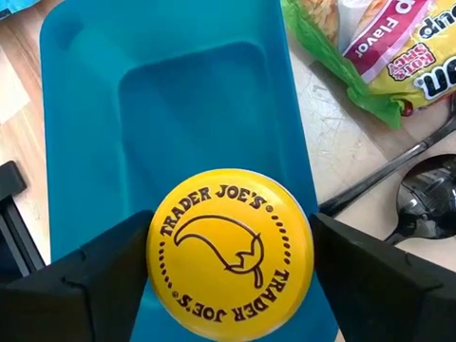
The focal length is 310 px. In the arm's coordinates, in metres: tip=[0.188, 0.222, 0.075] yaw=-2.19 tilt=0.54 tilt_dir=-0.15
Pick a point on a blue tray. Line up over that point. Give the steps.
Blue tray: pixel (172, 104)
Spot straight below the gripper: (233, 224)
Gap right in the picture: about -0.057 m
Gap up in the picture: about 0.078 m
Picture right, in the arm's axes = (cos(yaw), sin(yaw)) = (cos(-2.19), sin(-2.19)) = (-0.580, -0.814)
Picture up, in the arm's axes = (-sin(yaw), cos(yaw)) = (0.814, -0.580)
Move = gap right * picture right + gap up * picture up = -0.057 * (-0.580, -0.814) + 0.078 * (0.814, -0.580) = (0.097, 0.001) m
Goal = tip + move = (0.188, 0.222) + (0.097, 0.001) = (0.285, 0.223) m
Length of the move = sqrt(0.097^2 + 0.001^2) = 0.097 m
Already lined up (within 0.02 m)? 0.097 >= 0.02, so no
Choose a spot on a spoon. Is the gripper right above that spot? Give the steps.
Spoon: pixel (441, 193)
Spot straight below the gripper: (233, 224)
Gap right in the picture: about 0.101 m
Gap up in the picture: about 0.014 m
Picture right, in the arm's axes = (cos(yaw), sin(yaw)) = (cos(-2.19), sin(-2.19)) = (-0.580, -0.814)
Picture up, in the arm's axes = (-sin(yaw), cos(yaw)) = (0.814, -0.580)
Move = gap right * picture right + gap up * picture up = 0.101 * (-0.580, -0.814) + 0.014 * (0.814, -0.580) = (-0.047, -0.090) m
Goal = tip + move = (0.188, 0.222) + (-0.047, -0.090) = (0.141, 0.132) m
Length of the move = sqrt((-0.047)^2 + (-0.090)^2) = 0.102 m
Lined up (within 0.02 m)? 0.102 >= 0.02, so no
